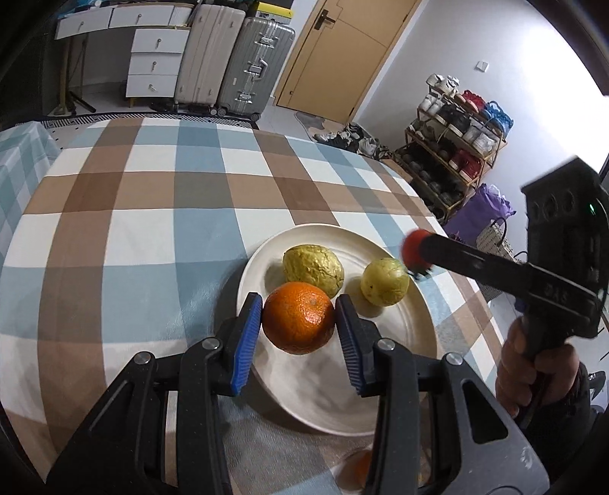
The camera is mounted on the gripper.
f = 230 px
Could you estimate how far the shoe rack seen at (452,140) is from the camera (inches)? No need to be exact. Around 60 in.
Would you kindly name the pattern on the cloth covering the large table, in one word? Checked
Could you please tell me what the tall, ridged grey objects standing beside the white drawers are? Suitcases
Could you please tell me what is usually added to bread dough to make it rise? Yeast
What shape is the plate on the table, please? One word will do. Round
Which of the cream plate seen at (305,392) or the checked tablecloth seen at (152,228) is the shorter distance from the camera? The cream plate.
